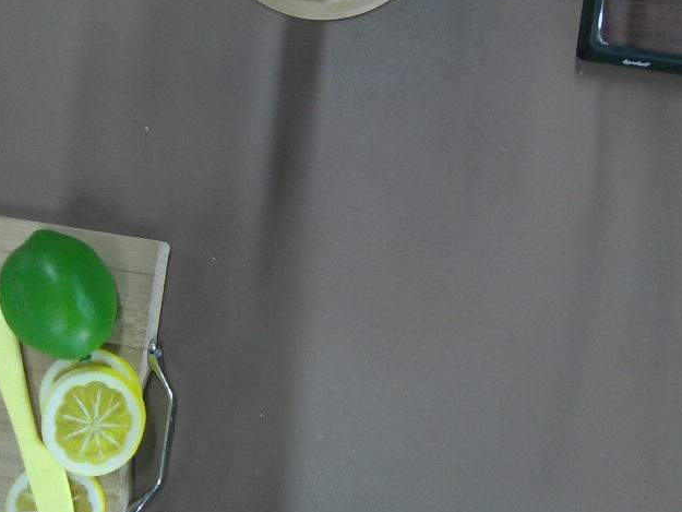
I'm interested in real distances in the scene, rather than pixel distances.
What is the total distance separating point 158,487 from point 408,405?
16.6 centimetres

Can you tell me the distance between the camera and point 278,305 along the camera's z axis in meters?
0.32

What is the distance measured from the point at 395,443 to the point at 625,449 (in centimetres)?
14.4

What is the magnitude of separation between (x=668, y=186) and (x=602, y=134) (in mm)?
52

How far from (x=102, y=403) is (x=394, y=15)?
0.956ft

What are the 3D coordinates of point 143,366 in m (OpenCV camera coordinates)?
(-0.119, 0.067, 0.304)

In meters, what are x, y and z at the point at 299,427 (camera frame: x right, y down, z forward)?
(-0.026, 0.108, 0.318)

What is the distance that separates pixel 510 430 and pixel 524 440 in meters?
0.01

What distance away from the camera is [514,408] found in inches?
12.45

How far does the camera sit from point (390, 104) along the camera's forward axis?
1.042ft

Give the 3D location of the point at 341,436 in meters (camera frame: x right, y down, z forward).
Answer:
(0.000, 0.113, 0.318)

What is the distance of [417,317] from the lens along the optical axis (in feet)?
1.04

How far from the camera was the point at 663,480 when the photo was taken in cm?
31.5

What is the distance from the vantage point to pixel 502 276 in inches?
12.46

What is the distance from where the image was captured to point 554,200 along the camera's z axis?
0.32 m

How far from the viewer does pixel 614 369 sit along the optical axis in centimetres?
31.5

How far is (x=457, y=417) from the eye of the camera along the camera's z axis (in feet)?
1.04

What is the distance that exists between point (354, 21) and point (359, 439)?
0.26 meters
